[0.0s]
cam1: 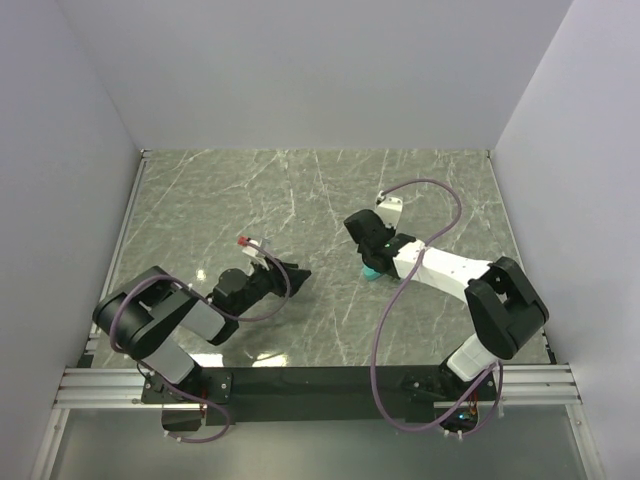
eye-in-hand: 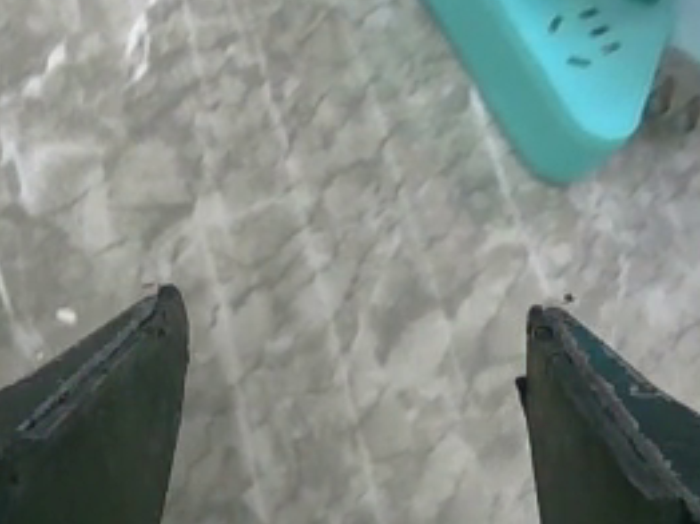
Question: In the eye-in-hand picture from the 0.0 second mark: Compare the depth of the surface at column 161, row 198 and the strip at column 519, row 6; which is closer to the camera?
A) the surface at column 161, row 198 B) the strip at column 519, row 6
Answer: A

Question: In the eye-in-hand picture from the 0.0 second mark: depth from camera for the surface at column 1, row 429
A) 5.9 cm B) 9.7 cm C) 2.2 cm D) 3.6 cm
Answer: B

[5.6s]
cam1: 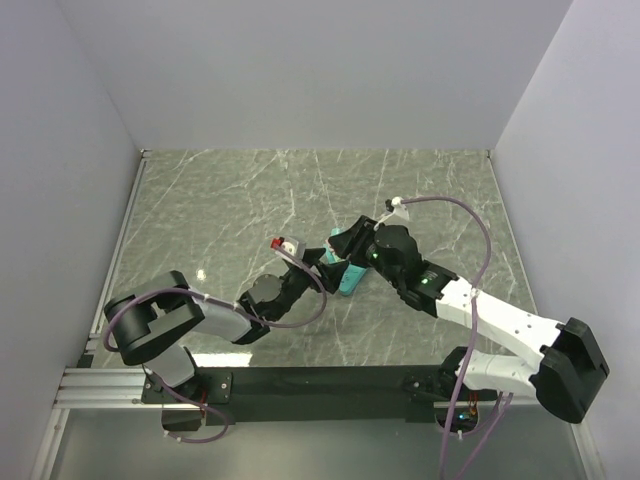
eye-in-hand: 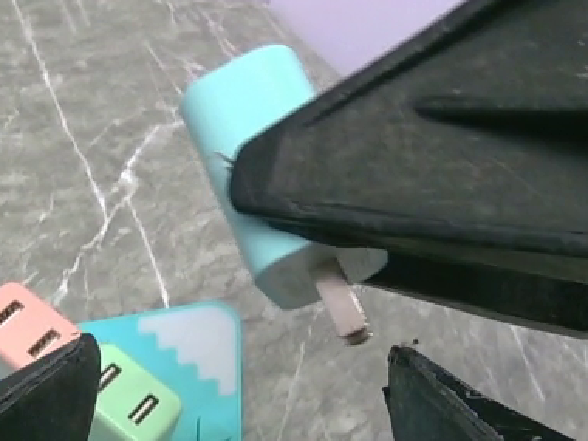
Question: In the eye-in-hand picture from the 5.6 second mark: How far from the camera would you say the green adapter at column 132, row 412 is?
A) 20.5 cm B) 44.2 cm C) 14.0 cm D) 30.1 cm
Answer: A

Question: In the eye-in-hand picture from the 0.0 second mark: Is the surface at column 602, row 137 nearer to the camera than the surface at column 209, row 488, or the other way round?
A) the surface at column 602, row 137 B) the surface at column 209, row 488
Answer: B

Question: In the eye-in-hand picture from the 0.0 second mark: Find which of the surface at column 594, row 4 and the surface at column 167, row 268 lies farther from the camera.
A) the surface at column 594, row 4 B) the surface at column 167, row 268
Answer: A

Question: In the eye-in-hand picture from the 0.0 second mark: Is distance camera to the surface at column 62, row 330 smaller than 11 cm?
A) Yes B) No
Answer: B

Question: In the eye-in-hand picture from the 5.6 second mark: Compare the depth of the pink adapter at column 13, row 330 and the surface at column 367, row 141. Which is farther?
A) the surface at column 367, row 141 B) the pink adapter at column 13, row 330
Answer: B

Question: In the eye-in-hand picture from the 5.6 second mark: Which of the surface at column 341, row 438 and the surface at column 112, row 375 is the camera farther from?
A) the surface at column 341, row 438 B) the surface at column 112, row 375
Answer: A

